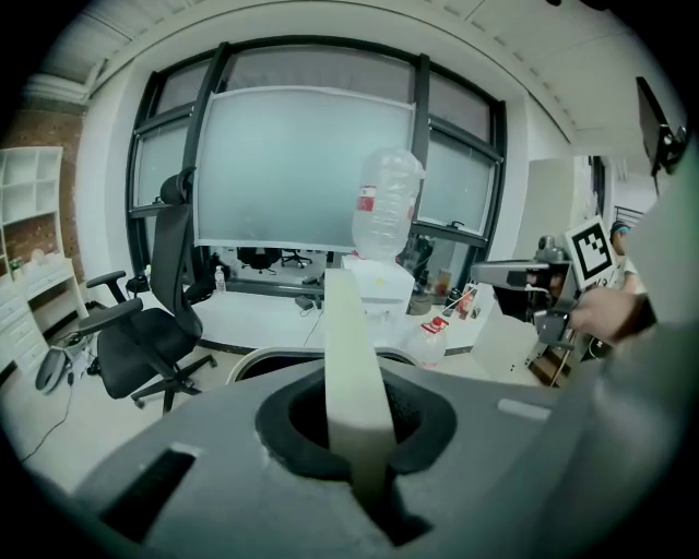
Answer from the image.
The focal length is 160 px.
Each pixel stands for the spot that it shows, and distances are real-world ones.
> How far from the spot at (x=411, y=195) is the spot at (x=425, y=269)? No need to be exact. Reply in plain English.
Around 106 centimetres.
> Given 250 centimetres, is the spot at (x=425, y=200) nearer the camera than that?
yes
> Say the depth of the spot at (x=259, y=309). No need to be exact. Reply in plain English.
105 centimetres, roughly.
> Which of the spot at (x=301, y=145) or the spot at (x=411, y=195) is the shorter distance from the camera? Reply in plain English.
The spot at (x=411, y=195) is closer to the camera.
